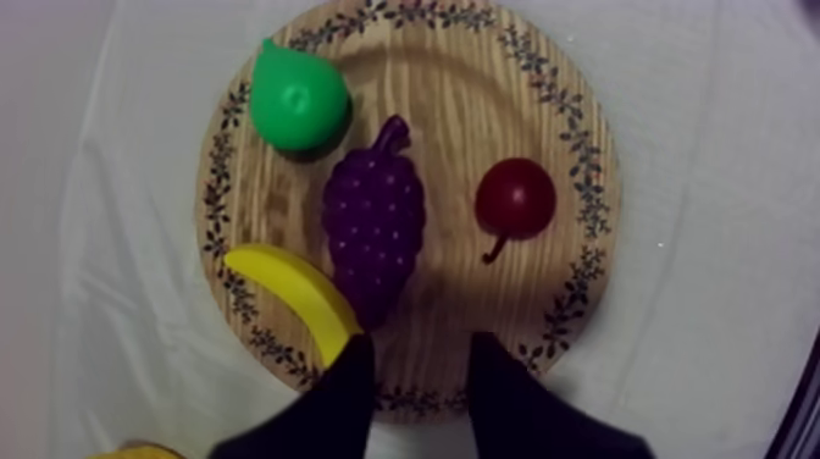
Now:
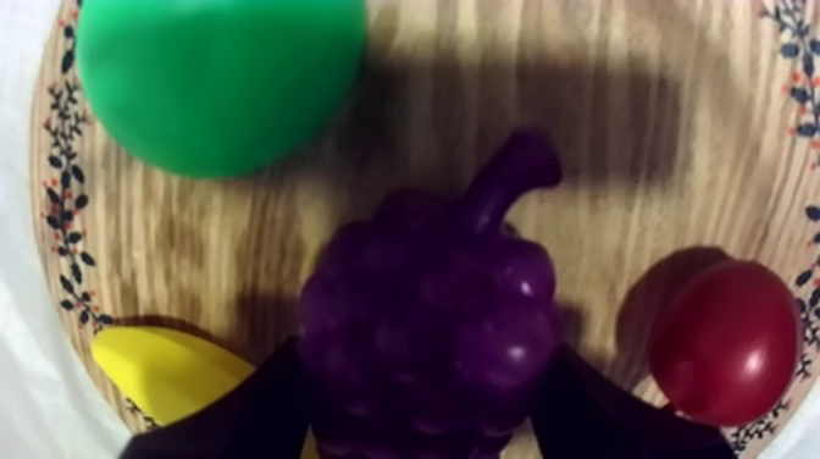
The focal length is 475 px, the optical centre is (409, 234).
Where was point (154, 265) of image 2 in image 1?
[264, 215]
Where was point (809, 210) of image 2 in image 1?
[562, 135]
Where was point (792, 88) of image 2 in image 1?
[531, 83]
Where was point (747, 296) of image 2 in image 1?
[503, 164]
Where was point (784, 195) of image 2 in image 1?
[542, 132]
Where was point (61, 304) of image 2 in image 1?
[206, 248]
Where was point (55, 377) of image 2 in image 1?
[186, 311]
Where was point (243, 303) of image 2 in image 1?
[306, 227]
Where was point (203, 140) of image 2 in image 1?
[295, 129]
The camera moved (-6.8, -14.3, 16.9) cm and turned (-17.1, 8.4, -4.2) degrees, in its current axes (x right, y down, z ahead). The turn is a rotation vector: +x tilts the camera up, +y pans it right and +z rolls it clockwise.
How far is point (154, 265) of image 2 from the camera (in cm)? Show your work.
In image 1: (264, 215)
Lens distortion: too large to triangulate
Depth ≈ 15.9 cm
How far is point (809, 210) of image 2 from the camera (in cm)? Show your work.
In image 1: (562, 135)
Lens distortion: too large to triangulate
Depth ≈ 11.8 cm
